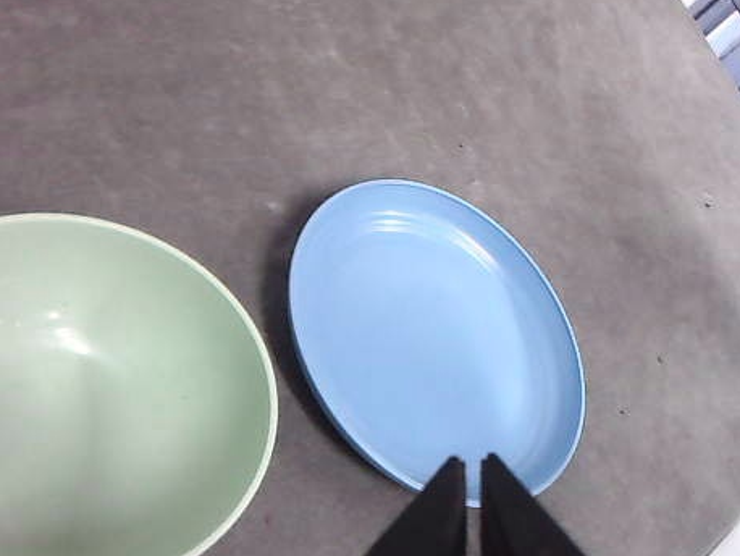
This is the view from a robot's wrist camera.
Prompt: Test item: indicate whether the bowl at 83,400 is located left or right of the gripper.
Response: That's left.

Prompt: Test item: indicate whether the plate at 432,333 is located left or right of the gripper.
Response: That's left.

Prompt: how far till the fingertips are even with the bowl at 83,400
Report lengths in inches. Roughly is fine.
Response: 6 in in the pointing direction.

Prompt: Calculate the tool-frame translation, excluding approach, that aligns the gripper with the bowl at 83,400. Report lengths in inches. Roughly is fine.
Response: In the gripper's frame, pointing the fingers straight at the bowl at 83,400 calls for a shift of 6 in to the left and 3 in down.

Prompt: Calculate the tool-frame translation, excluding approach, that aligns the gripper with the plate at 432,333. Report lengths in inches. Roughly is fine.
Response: Go 1 in to the left and 4 in down.

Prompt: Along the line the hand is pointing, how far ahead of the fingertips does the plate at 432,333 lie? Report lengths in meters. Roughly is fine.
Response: 0.29 m in the pointing direction.

